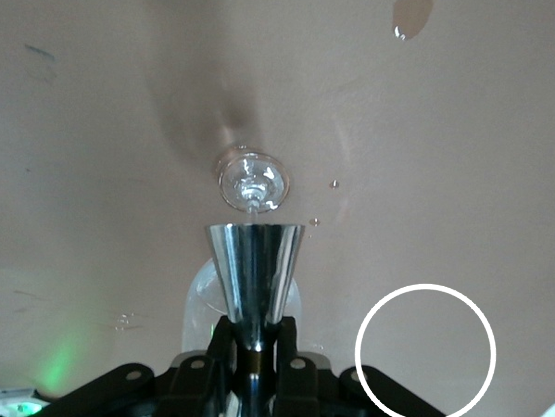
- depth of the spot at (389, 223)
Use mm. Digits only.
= 382
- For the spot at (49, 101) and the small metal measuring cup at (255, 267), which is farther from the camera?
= spot at (49, 101)
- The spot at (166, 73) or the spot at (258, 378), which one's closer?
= spot at (258, 378)
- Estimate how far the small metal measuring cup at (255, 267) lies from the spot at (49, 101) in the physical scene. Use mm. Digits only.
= 269
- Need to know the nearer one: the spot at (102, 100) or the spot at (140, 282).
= spot at (102, 100)
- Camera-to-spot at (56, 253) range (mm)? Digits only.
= 411
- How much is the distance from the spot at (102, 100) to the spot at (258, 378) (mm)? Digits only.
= 260
